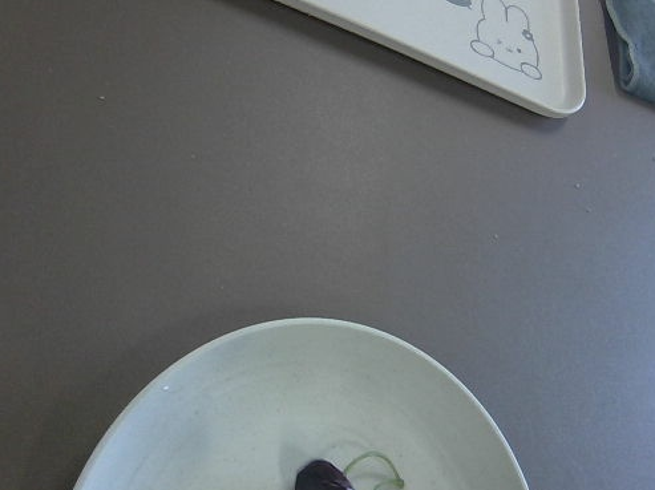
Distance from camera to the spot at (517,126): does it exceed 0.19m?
yes

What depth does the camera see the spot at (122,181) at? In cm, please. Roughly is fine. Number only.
30

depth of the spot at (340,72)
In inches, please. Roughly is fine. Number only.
15

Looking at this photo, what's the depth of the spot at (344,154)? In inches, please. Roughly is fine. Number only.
14

